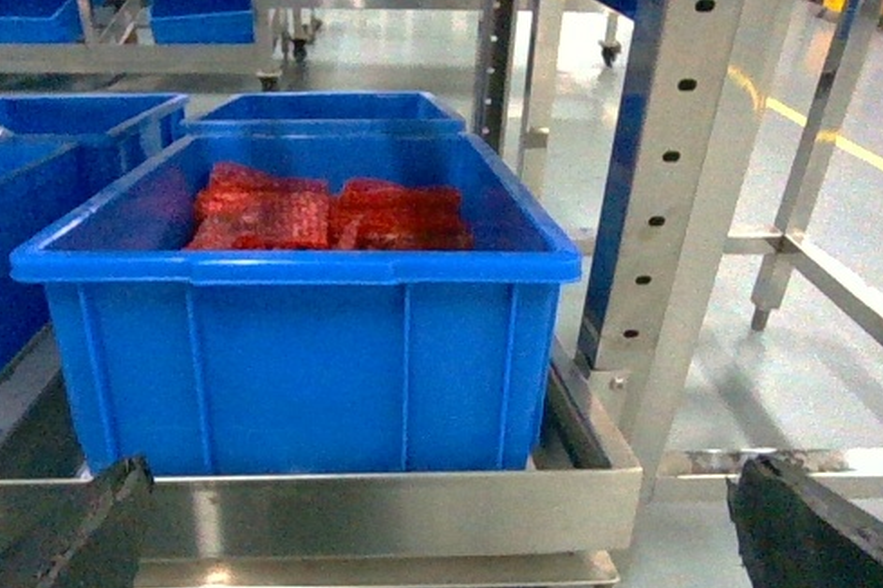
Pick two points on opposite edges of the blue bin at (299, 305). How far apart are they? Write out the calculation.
Real size ≈ 31.7 cm
Edges: (51, 308), (557, 302)
Size in pixels = √((557 - 51)² + (308 - 302)²) = 506 px
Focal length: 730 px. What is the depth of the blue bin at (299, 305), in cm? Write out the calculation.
Depth = focal length × real size / size in pixels = 730 × 31.7 / 506 = 45.7 cm
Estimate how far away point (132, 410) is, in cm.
48.1
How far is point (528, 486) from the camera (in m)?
0.485
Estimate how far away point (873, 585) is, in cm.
7.8
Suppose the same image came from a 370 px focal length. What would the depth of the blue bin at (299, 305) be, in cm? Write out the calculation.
Depth = focal length × real size / size in pixels = 370 × 31.7 / 506 = 23.2 cm
